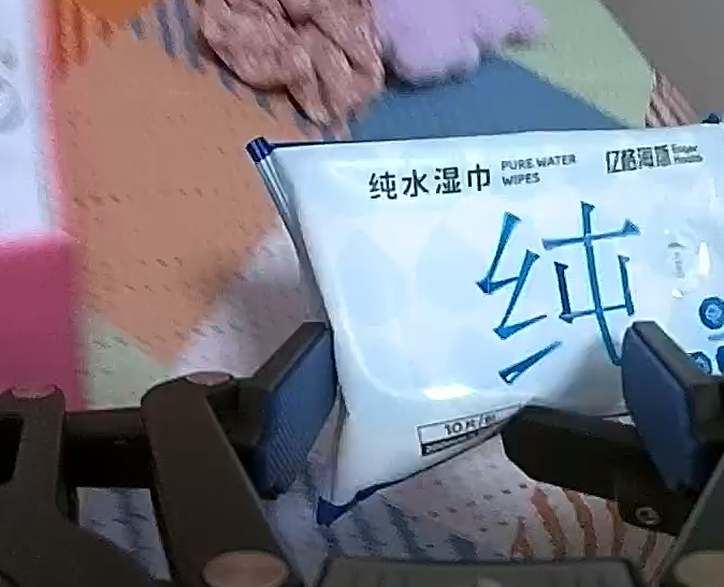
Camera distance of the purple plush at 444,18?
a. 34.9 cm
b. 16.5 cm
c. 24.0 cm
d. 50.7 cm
a
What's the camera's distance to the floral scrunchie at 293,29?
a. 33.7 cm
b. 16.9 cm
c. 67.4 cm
a
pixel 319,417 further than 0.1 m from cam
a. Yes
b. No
a
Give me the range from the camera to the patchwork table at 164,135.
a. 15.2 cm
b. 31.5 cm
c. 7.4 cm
b
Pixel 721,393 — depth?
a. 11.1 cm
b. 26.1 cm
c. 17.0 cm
a
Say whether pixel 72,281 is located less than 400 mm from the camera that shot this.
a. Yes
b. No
a
